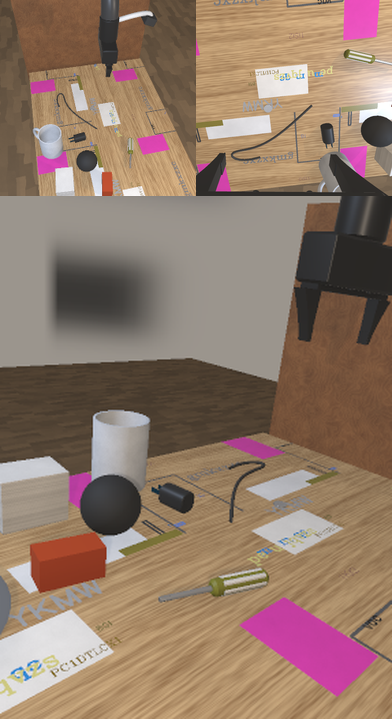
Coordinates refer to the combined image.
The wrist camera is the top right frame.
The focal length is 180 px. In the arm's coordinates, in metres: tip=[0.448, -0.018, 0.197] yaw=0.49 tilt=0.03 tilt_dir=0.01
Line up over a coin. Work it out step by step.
Coin: at (267, 108)
Spot straight below the gripper: (271, 90)
Error right in the picture ≈ -0.006 m
Error up in the picture ≈ -0.040 m
Picture right, in the arm's axes = (cos(yaw), sin(yaw)) = (cos(0.49), sin(0.49)) = (0.882, 0.471)
Picture up, in the arm's axes = (-sin(yaw), cos(yaw)) = (-0.471, 0.882)
Move = error right × picture right + error up × picture up = -0.006 × (0.882, 0.471) + (-0.040) × (-0.471, 0.882) = (0.014, -0.038) m
New position = tip + move = (0.448, -0.018) + (0.014, -0.038) = (0.462, -0.056) m
Length of the move = √(0.014² + (-0.038)²) = 0.040 m
Already lined up (within 0.02 m)? 0.040 ≥ 0.02, so no
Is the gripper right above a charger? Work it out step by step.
Charger: at (327, 134)
Spot straight below the gripper: (271, 90)
Error right in the picture ≈ 0.124 m
Error up in the picture ≈ -0.089 m
Picture right, in the arm's axes = (cos(yaw), sin(yaw)) = (cos(0.49), sin(0.49)) = (0.882, 0.471)
Picture up, in the arm's axes = (-sin(yaw), cos(yaw)) = (-0.471, 0.882)
Move = error right × picture right + error up × picture up = 0.124 × (0.882, 0.471) + (-0.089) × (-0.471, 0.882) = (0.151, -0.020) m
New position = tip + move = (0.448, -0.018) + (0.151, -0.020) = (0.599, -0.038) m
Length of the move = √(0.151² + (-0.020)²) = 0.152 m
Lined up (within 0.02 m)? 0.152 ≥ 0.02, so no
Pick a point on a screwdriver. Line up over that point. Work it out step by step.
Screwdriver: at (363, 57)
Spot straight below the gripper: (271, 90)
Error right in the picture ≈ 0.178 m
Error up in the picture ≈ 0.075 m
Picture right, in the arm's axes = (cos(yaw), sin(yaw)) = (cos(0.49), sin(0.49)) = (0.882, 0.471)
Picture up, in the arm's axes = (-sin(yaw), cos(yaw)) = (-0.471, 0.882)
Move = error right × picture right + error up × picture up = 0.178 × (0.882, 0.471) + 0.075 × (-0.471, 0.882) = (0.122, 0.150) m
New position = tip + move = (0.448, -0.018) + (0.122, 0.150) = (0.570, 0.132) m
Length of the move = √(0.122² + 0.150²) = 0.193 m
Already lined up (within 0.02 m)? 0.193 ≥ 0.02, so no
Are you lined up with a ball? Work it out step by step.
Ball: at (378, 131)
Spot straight below the gripper: (271, 90)
Error right in the picture ≈ 0.213 m
Error up in the picture ≈ -0.064 m
Picture right, in the arm's axes = (cos(yaw), sin(yaw)) = (cos(0.49), sin(0.49)) = (0.882, 0.471)
Picture up, in the arm's axes = (-sin(yaw), cos(yaw)) = (-0.471, 0.882)
Move = error right × picture right + error up × picture up = 0.213 × (0.882, 0.471) + (-0.064) × (-0.471, 0.882) = (0.218, 0.044) m
New position = tip + move = (0.448, -0.018) + (0.218, 0.044) = (0.666, 0.026) m
Length of the move = √(0.218² + 0.044²) = 0.222 m
Lined up (within 0.02 m)? 0.222 ≥ 0.02, so no
